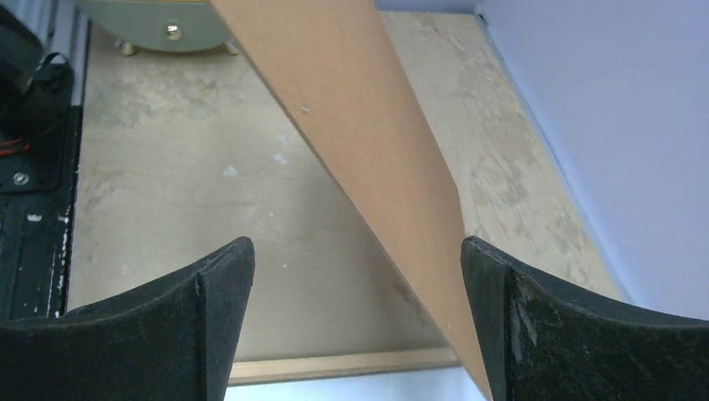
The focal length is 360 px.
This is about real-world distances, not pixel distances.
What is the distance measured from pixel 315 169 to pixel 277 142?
0.228 ft

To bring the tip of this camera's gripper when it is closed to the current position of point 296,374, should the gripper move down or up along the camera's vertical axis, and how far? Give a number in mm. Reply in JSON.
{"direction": "down", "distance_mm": 169}

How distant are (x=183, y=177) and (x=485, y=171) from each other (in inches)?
17.50

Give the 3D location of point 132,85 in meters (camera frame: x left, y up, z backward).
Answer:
(0.330, 0.175, -0.518)

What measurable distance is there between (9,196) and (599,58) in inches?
31.90

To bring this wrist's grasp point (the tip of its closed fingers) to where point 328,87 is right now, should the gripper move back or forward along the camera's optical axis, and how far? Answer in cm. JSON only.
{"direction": "forward", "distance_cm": 4.3}

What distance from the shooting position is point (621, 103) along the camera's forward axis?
1.716 ft

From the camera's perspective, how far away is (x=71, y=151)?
0.450 meters

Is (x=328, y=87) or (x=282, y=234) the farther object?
(x=282, y=234)

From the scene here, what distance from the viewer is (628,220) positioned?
53.1cm

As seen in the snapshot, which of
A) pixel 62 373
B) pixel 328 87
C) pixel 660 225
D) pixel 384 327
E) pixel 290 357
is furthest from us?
pixel 660 225

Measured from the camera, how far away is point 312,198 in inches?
19.57

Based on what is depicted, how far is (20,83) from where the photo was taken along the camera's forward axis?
381mm

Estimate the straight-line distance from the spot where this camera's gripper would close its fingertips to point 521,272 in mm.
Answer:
67

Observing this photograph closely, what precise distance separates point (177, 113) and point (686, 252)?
0.712m

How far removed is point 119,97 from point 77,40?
0.409ft

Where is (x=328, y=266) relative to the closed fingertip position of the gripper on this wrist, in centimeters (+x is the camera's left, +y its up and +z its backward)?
(3.9, -6.1, -30.9)

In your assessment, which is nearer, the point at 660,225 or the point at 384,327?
the point at 384,327

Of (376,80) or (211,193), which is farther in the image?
(211,193)

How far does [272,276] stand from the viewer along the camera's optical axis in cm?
44.0

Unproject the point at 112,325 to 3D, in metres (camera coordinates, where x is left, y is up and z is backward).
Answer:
(0.045, -0.021, -0.064)

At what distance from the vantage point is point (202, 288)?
10.0 cm

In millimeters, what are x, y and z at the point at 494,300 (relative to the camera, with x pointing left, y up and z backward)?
(-42, -29, -113)

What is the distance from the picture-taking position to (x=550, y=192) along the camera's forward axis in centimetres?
58.8

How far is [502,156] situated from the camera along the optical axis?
23.73 inches

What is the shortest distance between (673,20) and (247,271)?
0.598 m

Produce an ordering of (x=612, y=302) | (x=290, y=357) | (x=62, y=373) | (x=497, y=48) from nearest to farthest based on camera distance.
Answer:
(x=62, y=373) → (x=612, y=302) → (x=290, y=357) → (x=497, y=48)
